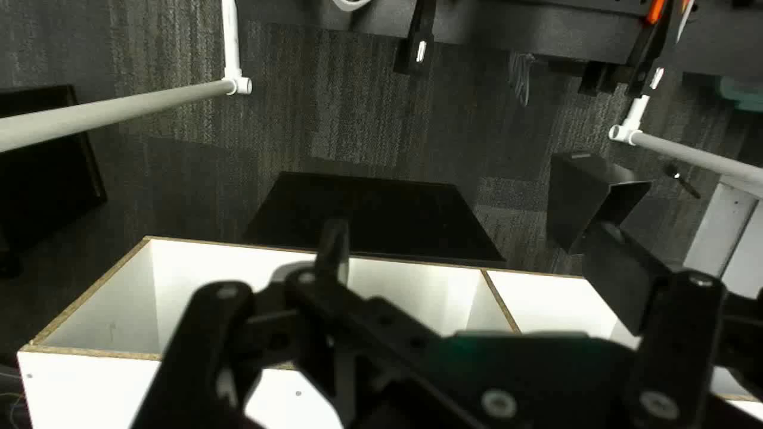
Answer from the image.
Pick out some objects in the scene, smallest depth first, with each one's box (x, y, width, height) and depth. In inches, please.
white PVC pipe: [0, 79, 236, 74], 18.5 in
white PVC pipe: [610, 126, 153, 59], 34.2 in
black flat panel: [245, 173, 260, 93], 38.1 in
black flat panel: [0, 86, 106, 165], 41.6 in
white PVC pipe: [221, 0, 31, 94], 42.7 in
white PVC pipe: [622, 95, 28, 35], 46.2 in

